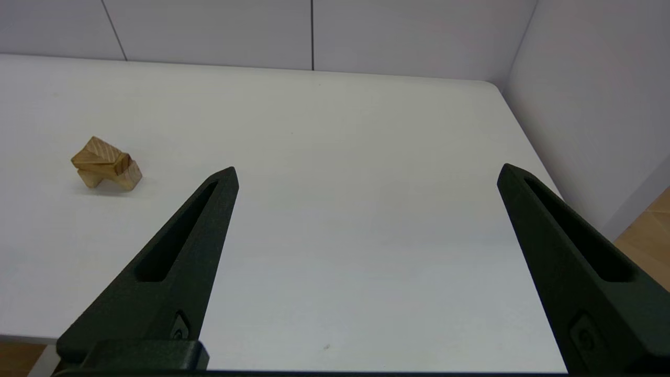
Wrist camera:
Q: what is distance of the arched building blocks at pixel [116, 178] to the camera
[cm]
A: Somewhere near 41.5 cm.
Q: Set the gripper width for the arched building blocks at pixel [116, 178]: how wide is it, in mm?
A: 77 mm wide.
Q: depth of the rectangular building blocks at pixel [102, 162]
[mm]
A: Close to 406 mm.
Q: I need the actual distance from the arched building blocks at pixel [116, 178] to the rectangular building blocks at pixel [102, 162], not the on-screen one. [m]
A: Just about 0.024 m.
